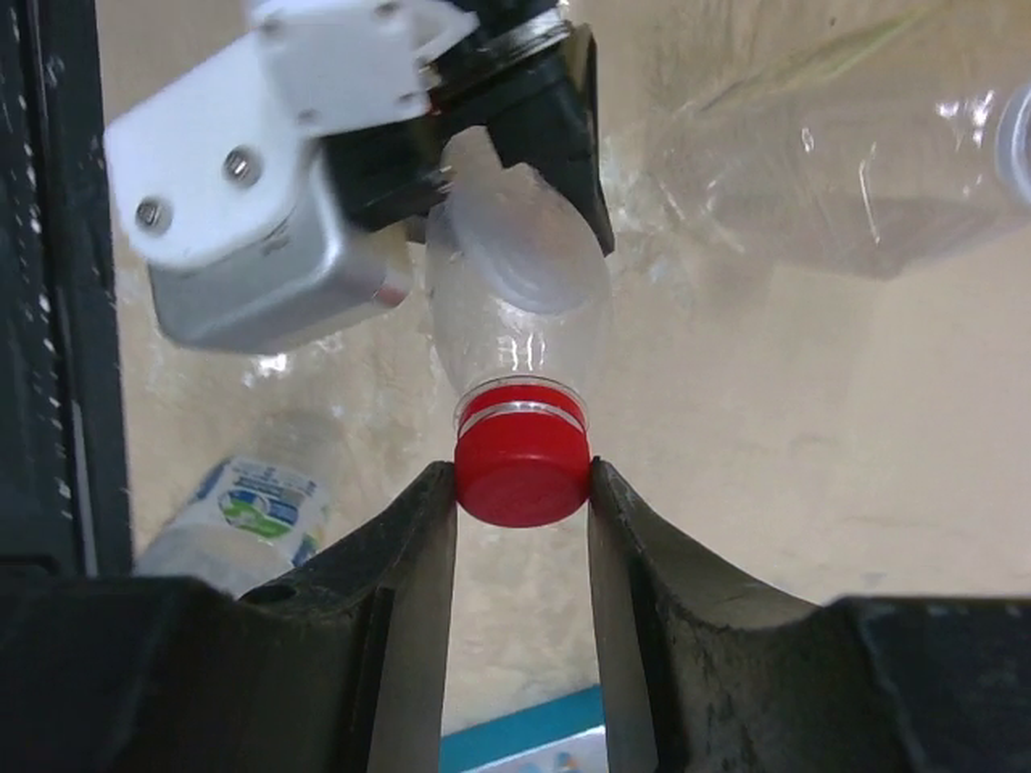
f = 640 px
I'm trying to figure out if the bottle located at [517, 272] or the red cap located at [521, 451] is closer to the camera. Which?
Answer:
The red cap is closer.
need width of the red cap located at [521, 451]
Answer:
29 millimetres, roughly.
